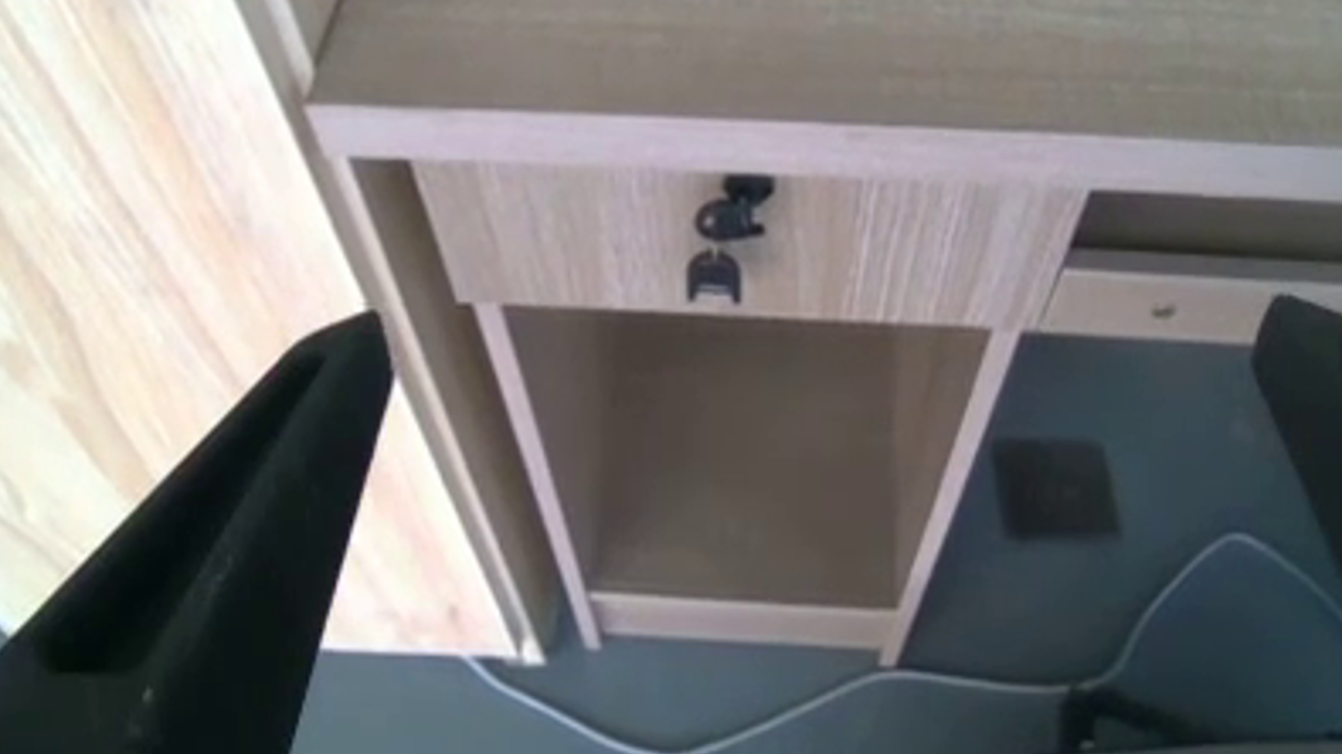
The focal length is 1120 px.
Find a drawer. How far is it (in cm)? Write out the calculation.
Position in the image: (565, 236)
Edges: (437, 233), (1062, 257)
Size in pixels = √((1062 − 437)² + (257 − 233)²) = 625 px
True size ≈ 28.3 cm
Distance from the camera = focal length × true size ÷ size in pixels = 1120 × 28.3 ÷ 625 = 50.7 cm
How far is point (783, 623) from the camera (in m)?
0.977
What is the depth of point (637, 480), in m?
0.989
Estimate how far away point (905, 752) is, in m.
0.982
